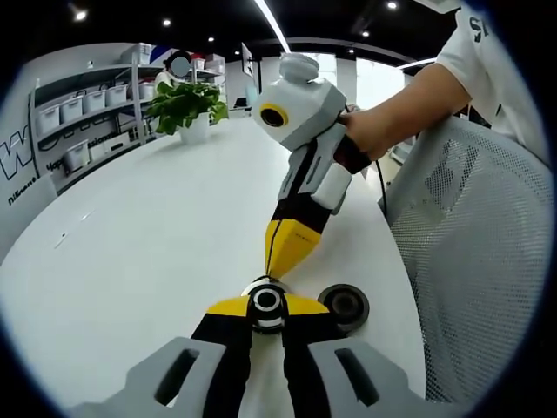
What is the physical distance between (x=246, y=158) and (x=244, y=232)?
298 mm

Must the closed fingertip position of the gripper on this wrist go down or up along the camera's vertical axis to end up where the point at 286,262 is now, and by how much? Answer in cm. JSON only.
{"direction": "up", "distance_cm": 2.2}

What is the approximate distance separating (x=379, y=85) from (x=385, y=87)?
0.215 meters

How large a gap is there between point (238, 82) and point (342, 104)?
594.4cm

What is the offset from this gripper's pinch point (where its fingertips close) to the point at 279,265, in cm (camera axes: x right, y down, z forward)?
(0.0, -2.0, 1.4)

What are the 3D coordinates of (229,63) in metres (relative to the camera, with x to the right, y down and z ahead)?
(-1.426, -4.647, 4.232)

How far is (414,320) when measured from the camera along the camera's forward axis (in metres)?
0.105

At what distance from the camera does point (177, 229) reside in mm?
219

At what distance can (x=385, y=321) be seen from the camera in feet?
0.366

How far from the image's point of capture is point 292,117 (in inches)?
5.53

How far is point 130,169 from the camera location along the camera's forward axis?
48.6 centimetres

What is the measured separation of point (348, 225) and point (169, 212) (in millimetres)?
261

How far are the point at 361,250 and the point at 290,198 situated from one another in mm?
101

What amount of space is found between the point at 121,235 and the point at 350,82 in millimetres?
6137

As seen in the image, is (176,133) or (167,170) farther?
(176,133)

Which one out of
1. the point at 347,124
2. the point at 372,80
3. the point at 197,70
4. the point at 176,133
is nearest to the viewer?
the point at 347,124

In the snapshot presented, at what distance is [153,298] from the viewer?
132 mm

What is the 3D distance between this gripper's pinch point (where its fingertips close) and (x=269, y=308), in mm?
11

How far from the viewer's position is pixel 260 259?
0.179m

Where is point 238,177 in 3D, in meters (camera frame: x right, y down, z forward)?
(-0.073, -0.068, 0.354)

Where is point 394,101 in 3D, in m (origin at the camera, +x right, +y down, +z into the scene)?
(0.146, -0.134, 0.159)

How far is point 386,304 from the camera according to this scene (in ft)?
0.412

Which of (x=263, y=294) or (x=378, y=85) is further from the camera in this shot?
(x=378, y=85)

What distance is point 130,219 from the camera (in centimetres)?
23.7

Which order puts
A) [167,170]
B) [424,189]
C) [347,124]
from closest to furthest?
[347,124], [424,189], [167,170]

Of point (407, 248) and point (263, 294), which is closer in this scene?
point (263, 294)

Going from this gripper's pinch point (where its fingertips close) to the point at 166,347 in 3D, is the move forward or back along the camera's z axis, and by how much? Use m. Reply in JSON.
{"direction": "back", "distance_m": 0.068}
